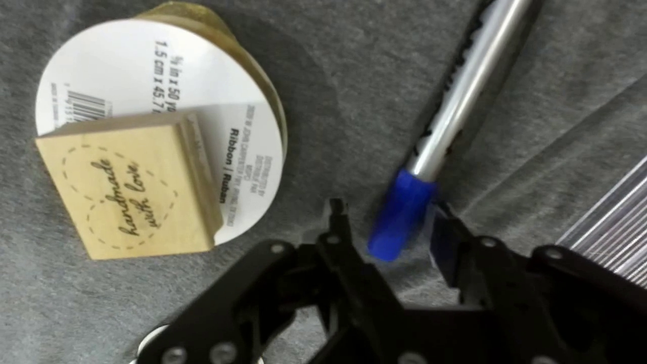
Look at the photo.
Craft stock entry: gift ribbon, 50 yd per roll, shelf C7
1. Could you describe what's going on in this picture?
A black gripper reaches in from the bottom toward a silver, pen-like object with a blue end. To the left, a wooden block rests on a ribbon spool with a white label. Everything sits on dark grey fabric, and a clear ridged item is partly visible at the right edge.
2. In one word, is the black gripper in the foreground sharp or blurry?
Blurry
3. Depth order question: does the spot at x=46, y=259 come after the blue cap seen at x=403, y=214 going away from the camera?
yes
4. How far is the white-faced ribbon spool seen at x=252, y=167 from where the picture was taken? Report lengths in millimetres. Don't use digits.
one hundred fifty-two millimetres
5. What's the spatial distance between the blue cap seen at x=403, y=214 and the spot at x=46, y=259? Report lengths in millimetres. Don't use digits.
one hundred ninety-two millimetres
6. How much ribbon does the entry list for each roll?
50 yd
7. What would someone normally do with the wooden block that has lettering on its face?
Stamp a design with ink
